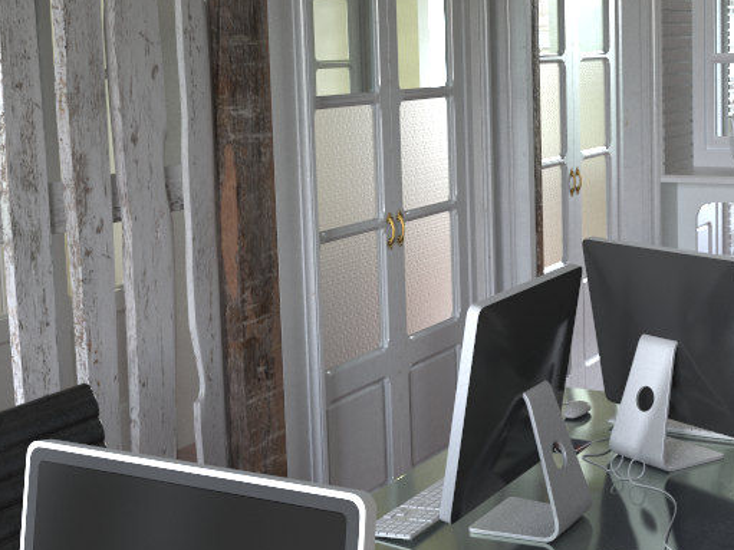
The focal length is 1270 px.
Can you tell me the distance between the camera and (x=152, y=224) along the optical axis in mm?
3232

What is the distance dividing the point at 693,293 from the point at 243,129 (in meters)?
1.33

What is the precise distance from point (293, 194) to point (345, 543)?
2383 mm

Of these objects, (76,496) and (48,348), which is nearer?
(76,496)

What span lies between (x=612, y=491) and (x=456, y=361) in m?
2.02

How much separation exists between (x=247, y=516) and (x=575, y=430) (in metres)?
1.84

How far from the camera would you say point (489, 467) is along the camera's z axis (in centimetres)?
241

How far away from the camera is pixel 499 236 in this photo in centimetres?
482

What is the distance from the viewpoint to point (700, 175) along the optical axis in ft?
14.4

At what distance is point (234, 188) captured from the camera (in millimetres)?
3435

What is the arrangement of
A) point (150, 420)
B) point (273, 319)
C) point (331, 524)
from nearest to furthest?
1. point (331, 524)
2. point (150, 420)
3. point (273, 319)

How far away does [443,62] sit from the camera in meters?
4.49

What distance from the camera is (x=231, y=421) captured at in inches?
141

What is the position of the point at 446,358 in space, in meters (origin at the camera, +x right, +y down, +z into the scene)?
(0.29, 0.30, 4.63)

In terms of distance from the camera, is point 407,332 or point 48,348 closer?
point 48,348

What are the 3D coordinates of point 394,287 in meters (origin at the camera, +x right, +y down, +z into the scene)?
(0.09, 0.04, 4.26)

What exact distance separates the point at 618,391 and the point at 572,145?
8.47ft

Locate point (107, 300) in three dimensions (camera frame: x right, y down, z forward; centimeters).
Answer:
(-62, 6, 311)

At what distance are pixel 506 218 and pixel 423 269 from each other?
507mm

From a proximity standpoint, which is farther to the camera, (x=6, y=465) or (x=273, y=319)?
(x=273, y=319)

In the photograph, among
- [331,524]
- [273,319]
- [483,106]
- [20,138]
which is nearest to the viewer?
[331,524]

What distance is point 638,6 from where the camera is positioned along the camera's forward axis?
439 centimetres

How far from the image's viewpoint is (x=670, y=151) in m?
4.49
